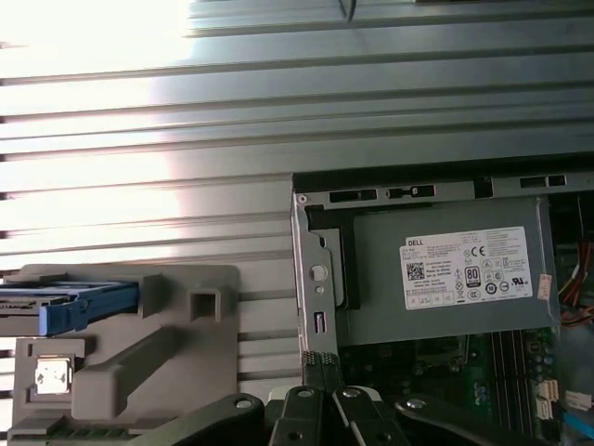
- How far is the grey moulded holder at [140, 373] from the disk at [61, 305]? Report lengths in m.
= 0.089
- Not the pixel distance, the real one: how far is point [129, 216] from point [518, 144]? Report lengths in m.
= 0.415
- Which is closer: the disk at [61, 305], the grey moulded holder at [140, 373]?
= disk
- From this vantage point, how far off is point [258, 164]? Report lengths in m.
= 0.380
- Estimate the real-world distance between point [507, 196] and point [98, 155]. Report lengths in m.
= 0.372
